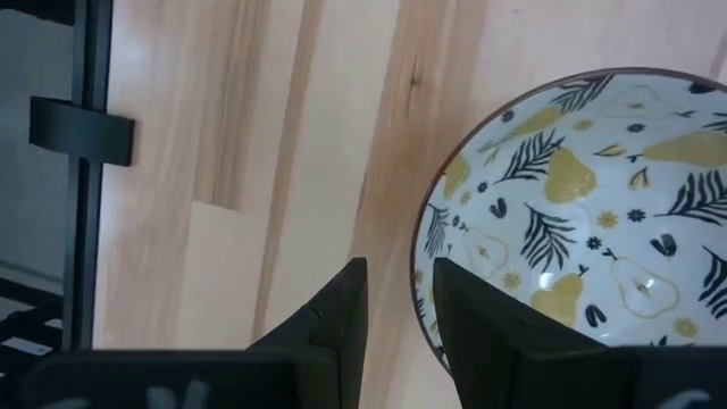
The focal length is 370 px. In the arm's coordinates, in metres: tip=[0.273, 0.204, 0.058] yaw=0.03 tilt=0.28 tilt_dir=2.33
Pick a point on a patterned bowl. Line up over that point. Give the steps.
Patterned bowl: at (574, 208)
Where the gripper would land: (413, 225)
Error right in the image: about 0.068 m
Error up in the image: about 0.011 m
Image right, in the arm's axes = (cos(yaw), sin(yaw)) = (cos(0.03), sin(0.03)) = (1.000, 0.030)
Image up, in the arm's axes = (-sin(yaw), cos(yaw)) = (-0.030, 1.000)
Move = error right * image right + error up * image up = 0.068 * (1.000, 0.030) + 0.011 * (-0.030, 1.000) = (0.068, 0.013) m
New position = tip + move = (0.273, 0.204) + (0.068, 0.013) = (0.341, 0.217) m
Length of the move = sqrt(0.068^2 + 0.013^2) = 0.069 m
Already lined up (within 0.02 m)? 0.069 >= 0.02, so no
